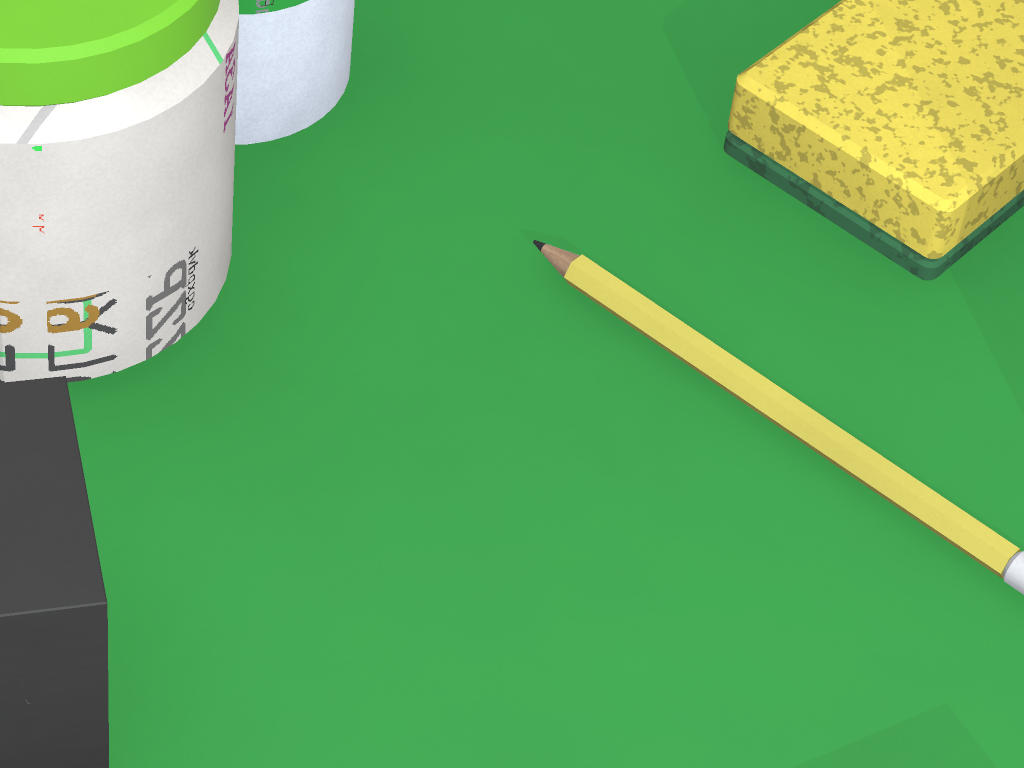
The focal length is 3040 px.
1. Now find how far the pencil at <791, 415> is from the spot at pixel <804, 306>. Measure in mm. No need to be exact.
42
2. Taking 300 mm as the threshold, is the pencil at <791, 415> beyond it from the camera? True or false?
True.
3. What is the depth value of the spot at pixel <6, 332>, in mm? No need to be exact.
641
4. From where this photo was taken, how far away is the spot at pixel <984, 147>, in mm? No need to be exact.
705
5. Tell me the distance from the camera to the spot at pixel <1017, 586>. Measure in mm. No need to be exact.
643
